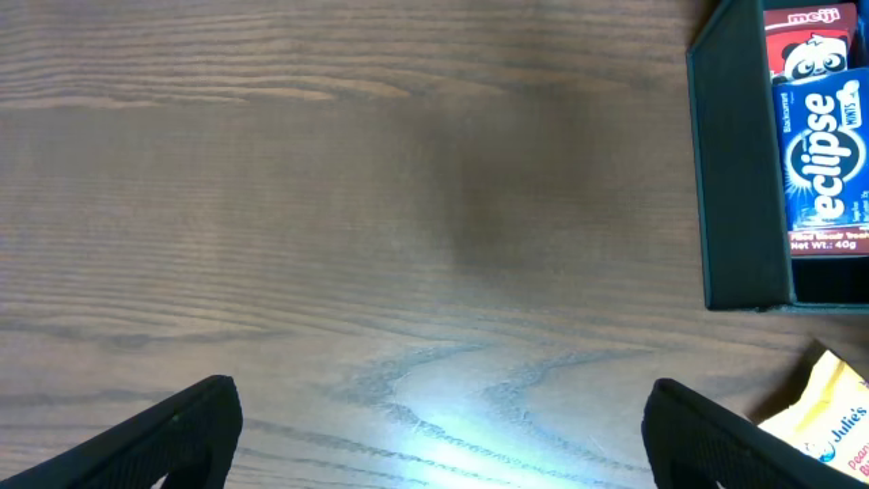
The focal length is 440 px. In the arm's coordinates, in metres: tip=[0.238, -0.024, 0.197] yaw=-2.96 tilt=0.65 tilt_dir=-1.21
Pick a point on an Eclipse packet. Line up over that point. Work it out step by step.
Eclipse packet: pixel (828, 163)
Spot straight below the gripper: (475, 350)
Gap right in the picture ≈ 0.177 m
Gap up in the picture ≈ 0.096 m
Picture right, in the arm's axes = (cos(yaw), sin(yaw)) = (cos(-2.96), sin(-2.96)) = (-0.984, -0.181)
Picture up, in the arm's axes = (-sin(yaw), cos(yaw)) = (0.181, -0.984)
Move = gap right × picture right + gap up × picture up = 0.177 × (-0.984, -0.181) + 0.096 × (0.181, -0.984) = (-0.157, -0.127) m
Target = tip + move = (0.238, -0.024) + (-0.157, -0.127) = (0.081, -0.151) m
Length of the move = √((-0.157)² + (-0.127)²) = 0.202 m
Already lined up (within 0.02 m)? 0.202 ≥ 0.02, so no
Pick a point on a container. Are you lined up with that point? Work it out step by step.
Container: pixel (740, 163)
Spot straight below the gripper: (475, 350)
Gap right in the picture ≈ 0.151 m
Gap up in the picture ≈ 0.106 m
Picture right, in the arm's axes = (cos(yaw), sin(yaw)) = (cos(-2.96), sin(-2.96)) = (-0.984, -0.181)
Picture up, in the arm's axes = (-sin(yaw), cos(yaw)) = (0.181, -0.984)
Move = gap right × picture right + gap up × picture up = 0.151 × (-0.984, -0.181) + 0.106 × (0.181, -0.984) = (-0.129, -0.132) m
Target = tip + move = (0.238, -0.024) + (-0.129, -0.132) = (0.109, -0.156) m
Length of the move = √((-0.129)² + (-0.132)²) = 0.185 m
Lined up (within 0.02 m)? 0.185 ≥ 0.02, so no
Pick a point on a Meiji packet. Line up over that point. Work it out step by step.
Meiji packet: pixel (814, 42)
Spot straight below the gripper: (475, 350)
Gap right in the picture ≈ 0.188 m
Gap up in the picture ≈ 0.169 m
Picture right, in the arm's axes = (cos(yaw), sin(yaw)) = (cos(-2.96), sin(-2.96)) = (-0.984, -0.181)
Picture up, in the arm's axes = (-sin(yaw), cos(yaw)) = (0.181, -0.984)
Move = gap right × picture right + gap up × picture up = 0.188 × (-0.984, -0.181) + 0.169 × (0.181, -0.984) = (-0.154, -0.200) m
Target = tip + move = (0.238, -0.024) + (-0.154, -0.200) = (0.084, -0.224) m
Length of the move = √((-0.154)² + (-0.200)²) = 0.252 m
Already lined up (within 0.02 m)? 0.252 ≥ 0.02, so no
